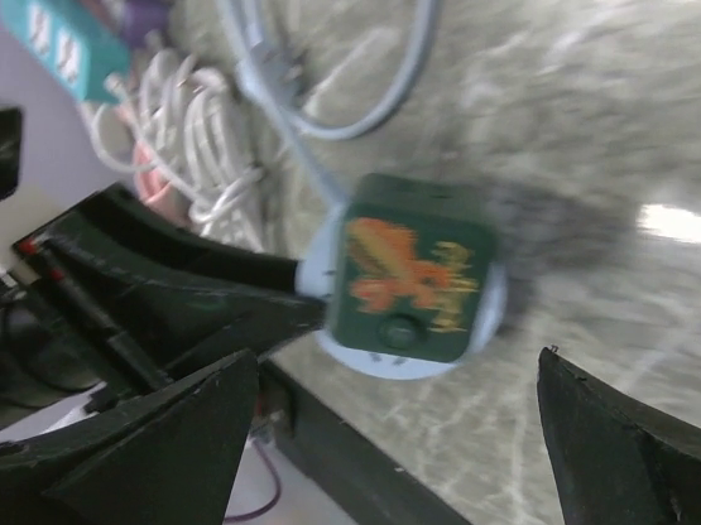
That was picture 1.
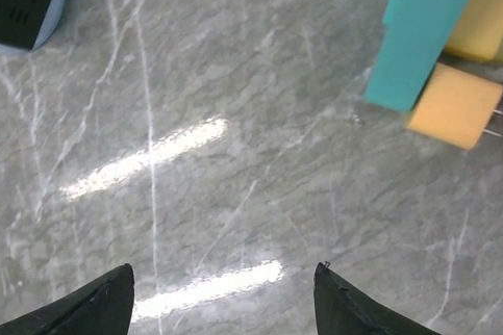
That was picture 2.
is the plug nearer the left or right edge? right
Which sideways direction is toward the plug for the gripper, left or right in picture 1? left
